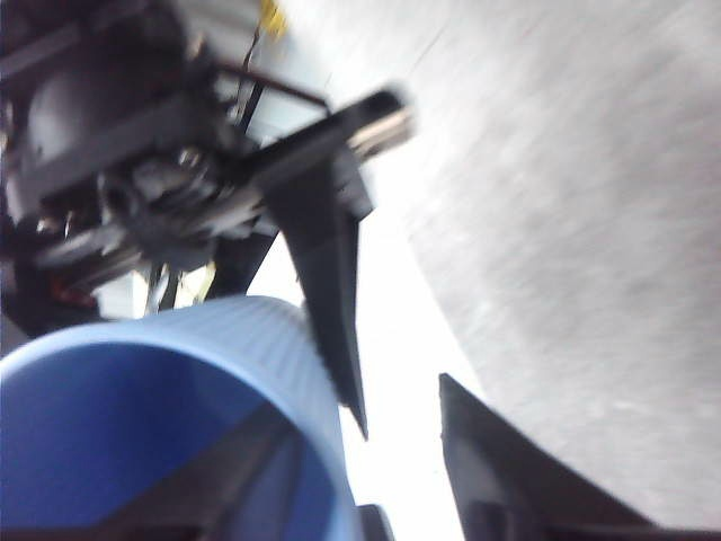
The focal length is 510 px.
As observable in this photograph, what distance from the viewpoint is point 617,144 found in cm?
23.9

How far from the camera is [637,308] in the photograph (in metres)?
0.221

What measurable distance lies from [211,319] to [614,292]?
18.9 cm

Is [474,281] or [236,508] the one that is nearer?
[236,508]

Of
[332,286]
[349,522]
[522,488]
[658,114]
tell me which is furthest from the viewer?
[658,114]

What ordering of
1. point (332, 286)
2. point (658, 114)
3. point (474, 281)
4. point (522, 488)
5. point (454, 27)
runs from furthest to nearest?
point (454, 27), point (474, 281), point (658, 114), point (332, 286), point (522, 488)

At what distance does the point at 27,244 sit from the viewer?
0.499ft

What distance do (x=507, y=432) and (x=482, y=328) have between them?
20.1cm

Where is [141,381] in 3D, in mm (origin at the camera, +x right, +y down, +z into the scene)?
(-62, 30, 138)

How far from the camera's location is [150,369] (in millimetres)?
140

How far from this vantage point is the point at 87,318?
0.570ft

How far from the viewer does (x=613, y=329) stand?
0.749 feet

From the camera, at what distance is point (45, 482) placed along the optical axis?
113 mm

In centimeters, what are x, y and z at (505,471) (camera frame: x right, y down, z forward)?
(2.1, 3.2, 8.0)

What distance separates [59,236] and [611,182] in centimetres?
22.4

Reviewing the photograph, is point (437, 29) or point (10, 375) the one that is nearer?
point (10, 375)

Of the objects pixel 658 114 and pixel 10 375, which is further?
pixel 658 114

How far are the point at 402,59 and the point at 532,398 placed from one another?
0.898ft

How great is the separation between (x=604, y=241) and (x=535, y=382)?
0.077 meters

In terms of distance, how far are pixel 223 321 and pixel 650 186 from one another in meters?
0.197

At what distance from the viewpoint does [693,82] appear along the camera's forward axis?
21.4 cm

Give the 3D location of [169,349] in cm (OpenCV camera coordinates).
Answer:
(-5.6, 2.3, 14.3)

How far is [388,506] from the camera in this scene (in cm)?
34.0
